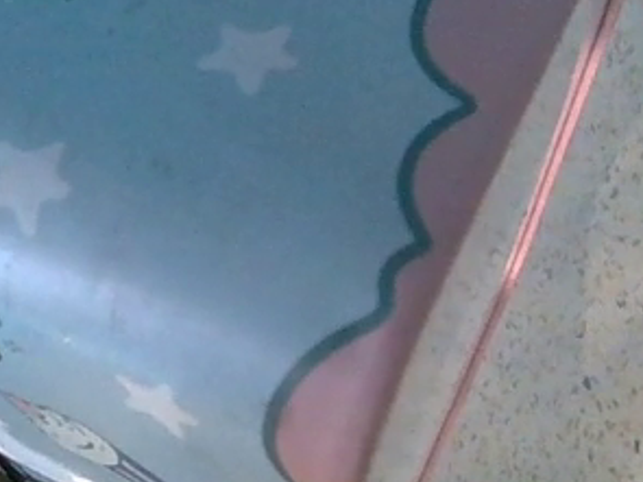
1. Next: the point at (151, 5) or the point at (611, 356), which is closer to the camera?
point at (151, 5)
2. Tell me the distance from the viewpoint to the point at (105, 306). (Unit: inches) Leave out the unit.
2.6
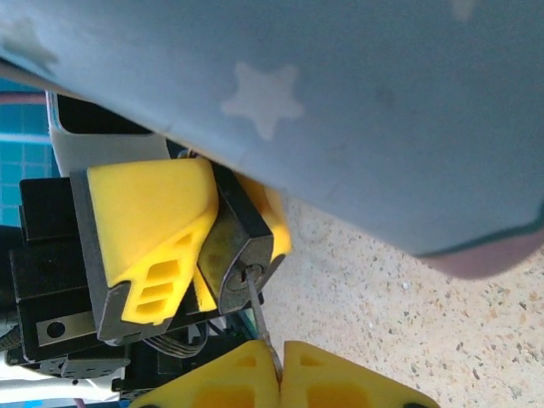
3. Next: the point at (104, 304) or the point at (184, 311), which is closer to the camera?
point at (104, 304)
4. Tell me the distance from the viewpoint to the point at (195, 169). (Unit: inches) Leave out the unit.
4.0
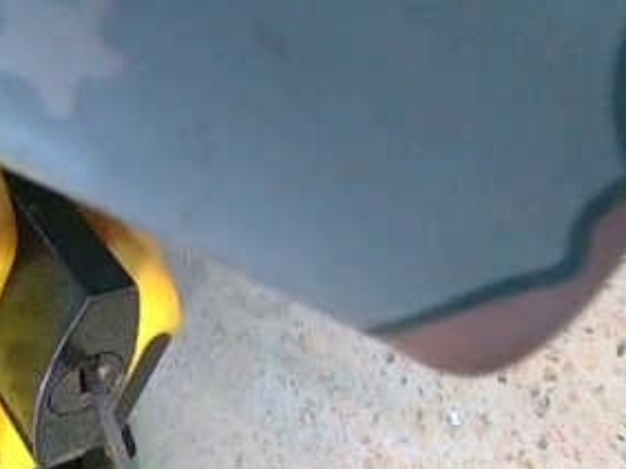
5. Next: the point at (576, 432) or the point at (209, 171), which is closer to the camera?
point at (209, 171)
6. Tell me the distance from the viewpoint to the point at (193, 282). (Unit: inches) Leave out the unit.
15.3
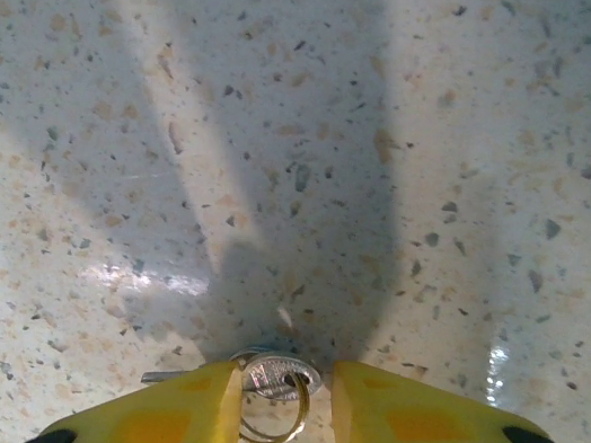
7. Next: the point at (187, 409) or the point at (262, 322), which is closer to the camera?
point at (187, 409)
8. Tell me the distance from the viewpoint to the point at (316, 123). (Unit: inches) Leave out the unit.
3.3
